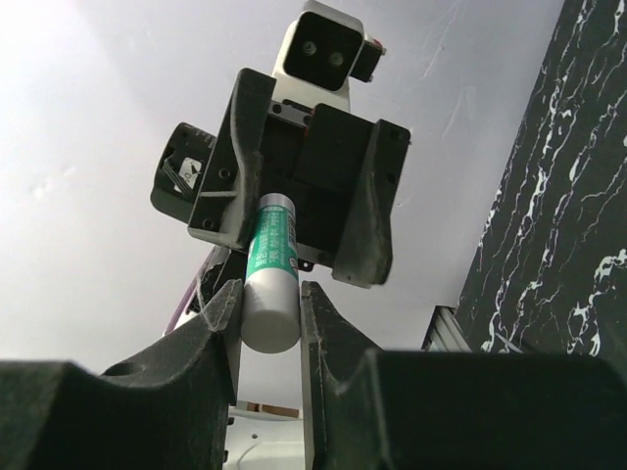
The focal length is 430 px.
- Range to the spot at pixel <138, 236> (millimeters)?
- Around 708 mm.
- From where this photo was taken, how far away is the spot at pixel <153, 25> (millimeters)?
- Looks like 599 mm.
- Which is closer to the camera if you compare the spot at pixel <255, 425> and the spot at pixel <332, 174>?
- The spot at pixel <332, 174> is in front.
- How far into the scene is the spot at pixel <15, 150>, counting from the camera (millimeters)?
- Looks like 653 mm.
